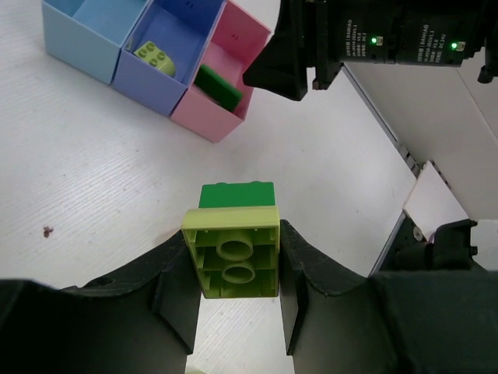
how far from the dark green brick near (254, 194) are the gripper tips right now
roughly 0.026 metres
